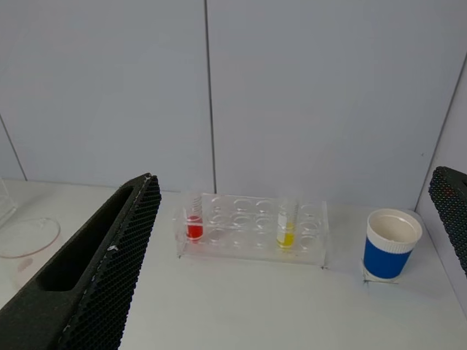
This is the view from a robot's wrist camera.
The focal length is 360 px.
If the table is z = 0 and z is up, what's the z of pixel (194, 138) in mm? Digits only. 121
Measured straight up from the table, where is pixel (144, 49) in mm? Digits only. 272
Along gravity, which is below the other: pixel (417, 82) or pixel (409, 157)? pixel (409, 157)
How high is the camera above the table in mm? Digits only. 418
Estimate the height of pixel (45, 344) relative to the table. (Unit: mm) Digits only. 357
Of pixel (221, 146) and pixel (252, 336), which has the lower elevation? pixel (252, 336)
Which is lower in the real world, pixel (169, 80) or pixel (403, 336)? pixel (403, 336)
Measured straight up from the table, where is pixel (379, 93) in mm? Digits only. 223
